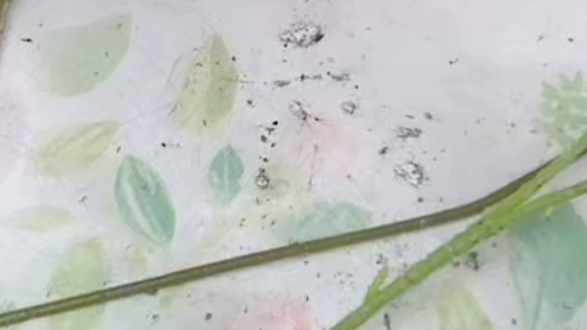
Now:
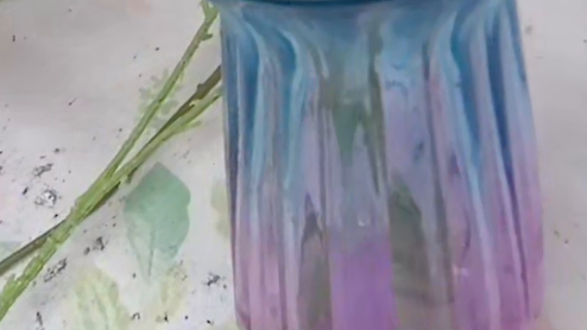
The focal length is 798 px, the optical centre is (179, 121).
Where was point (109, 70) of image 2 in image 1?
[506, 43]
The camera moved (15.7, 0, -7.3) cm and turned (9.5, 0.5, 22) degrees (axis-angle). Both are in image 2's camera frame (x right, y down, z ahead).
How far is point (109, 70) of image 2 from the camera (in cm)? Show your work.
In image 1: (506, 43)
Lens distortion: small
Corrected for the turn = (506, 43) rotated by (-9.5, -0.5, -22) degrees = (466, 59)
Disparity in x = 466 − 109 = 357 px
Pixels from centre = 466 − 179 = 287 px
Depth = (focal length × move right − pixels from centre × move ahead) / disparity = (798 × 15.7 − 287 × (-7.3)) / 357 = (12528.6 − (-2095.1)) / 357 = 14623.7 / 357 = 41.0 cm
